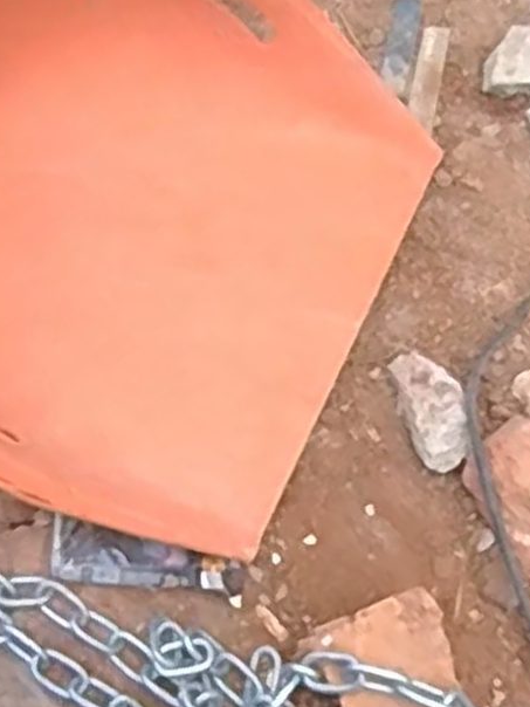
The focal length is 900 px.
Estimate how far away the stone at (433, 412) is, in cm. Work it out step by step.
Endpoints: (412, 351), (443, 474)
Physical size ~ 9.2 cm
Size in the image = sqrt((443 - 412)**2 + (474 - 351)**2) = 127 px
Distance from the camera = focal length * physical size / size in the image = 900 * 9.2 / 127 = 65.2 cm
